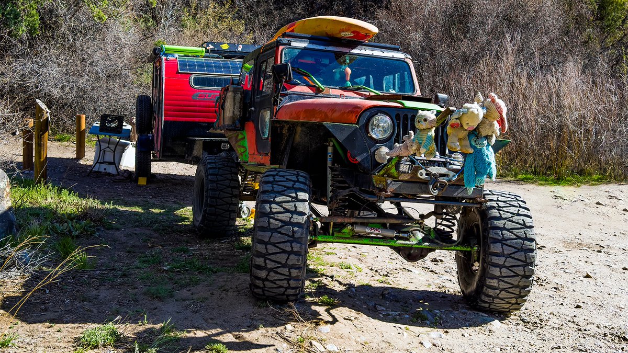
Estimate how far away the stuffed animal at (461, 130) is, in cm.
393.2
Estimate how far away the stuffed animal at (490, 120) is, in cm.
395.5
